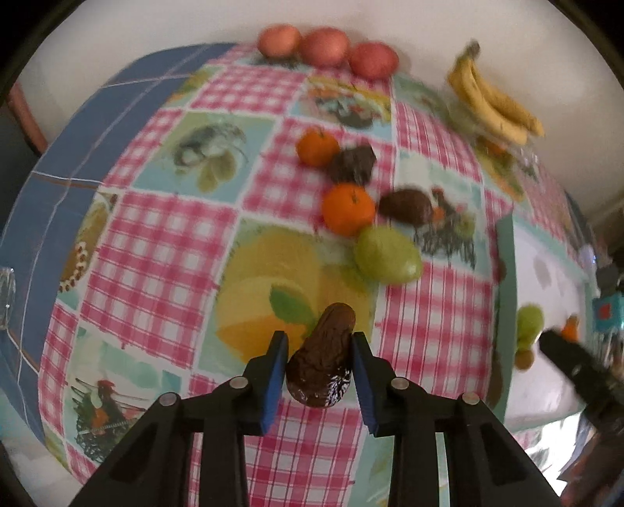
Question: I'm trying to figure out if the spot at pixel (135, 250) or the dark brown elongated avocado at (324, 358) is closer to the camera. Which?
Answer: the dark brown elongated avocado at (324, 358)

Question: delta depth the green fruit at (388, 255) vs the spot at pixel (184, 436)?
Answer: 9.7 centimetres

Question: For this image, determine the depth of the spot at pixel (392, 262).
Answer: 14.9 centimetres

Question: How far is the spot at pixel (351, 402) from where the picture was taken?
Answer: 14.8 centimetres

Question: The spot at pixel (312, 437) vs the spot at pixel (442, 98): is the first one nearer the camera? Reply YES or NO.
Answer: YES

